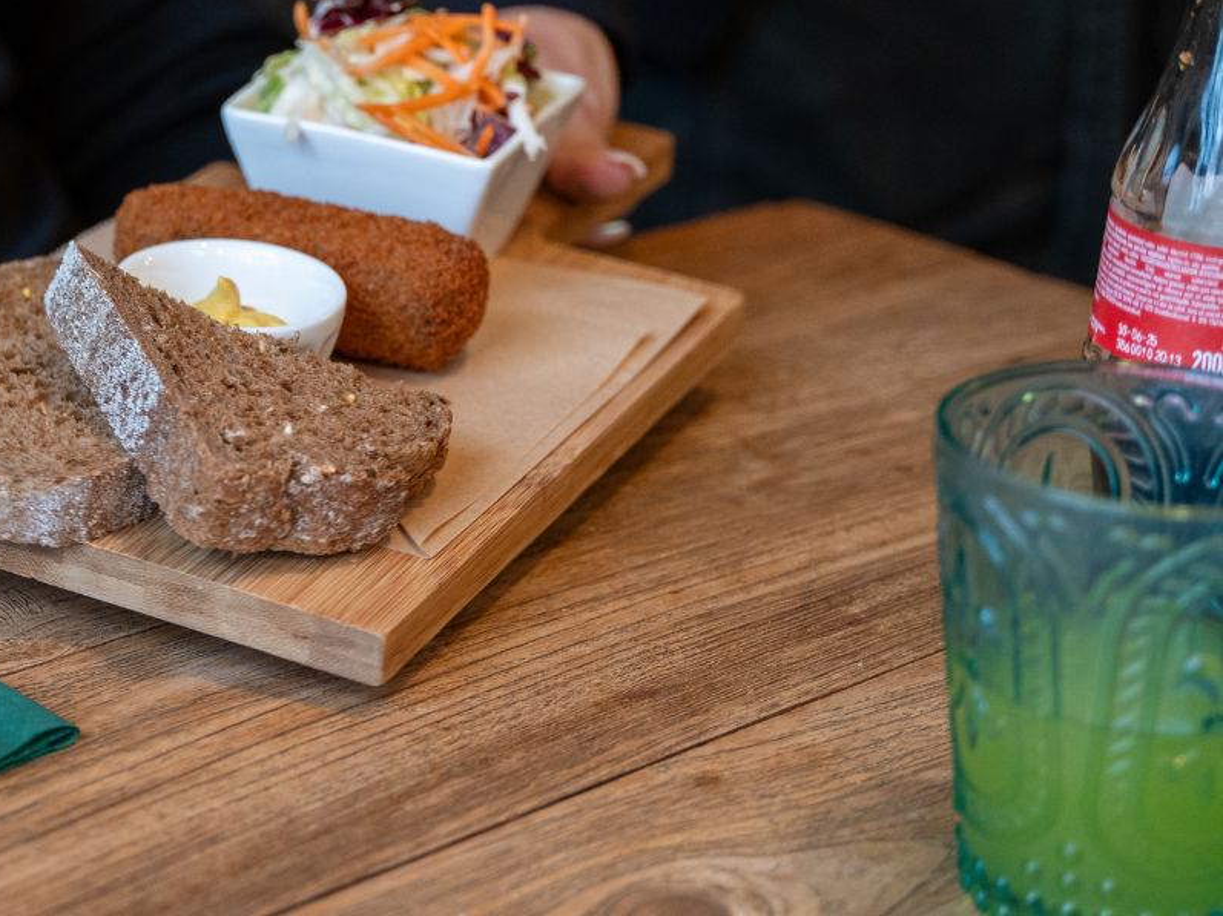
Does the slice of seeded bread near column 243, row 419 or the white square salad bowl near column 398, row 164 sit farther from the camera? The white square salad bowl
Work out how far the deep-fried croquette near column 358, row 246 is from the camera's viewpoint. 0.980 m
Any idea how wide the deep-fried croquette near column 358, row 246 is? 0.044 m
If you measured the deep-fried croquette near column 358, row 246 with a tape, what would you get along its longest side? 0.114 m
